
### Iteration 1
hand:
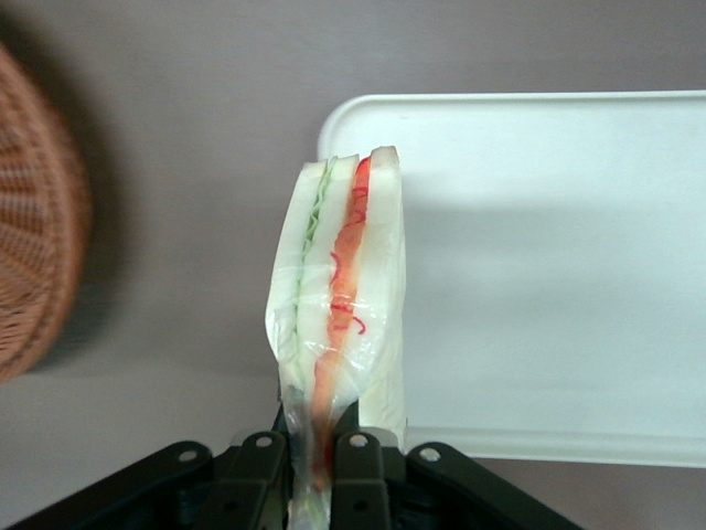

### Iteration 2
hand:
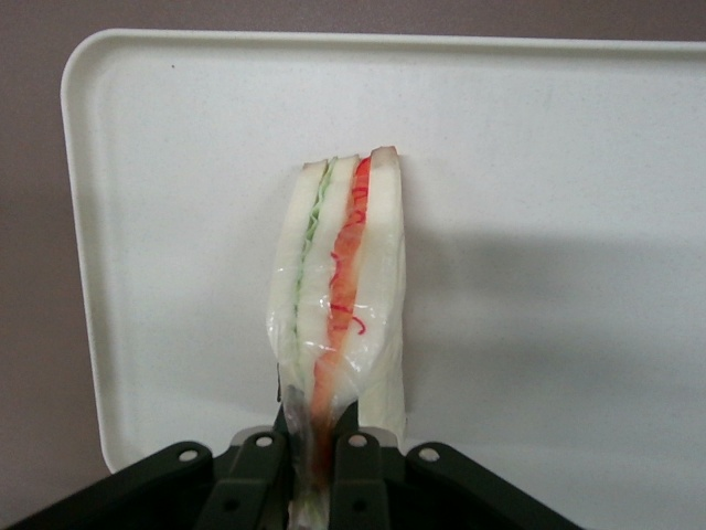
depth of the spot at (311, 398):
132 millimeters
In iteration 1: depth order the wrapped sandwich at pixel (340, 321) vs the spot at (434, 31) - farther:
The spot at (434, 31)
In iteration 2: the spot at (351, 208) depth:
171 millimeters
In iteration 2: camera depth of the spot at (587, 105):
188 millimeters
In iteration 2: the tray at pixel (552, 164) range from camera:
196 millimeters
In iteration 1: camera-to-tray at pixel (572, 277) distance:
295 millimeters
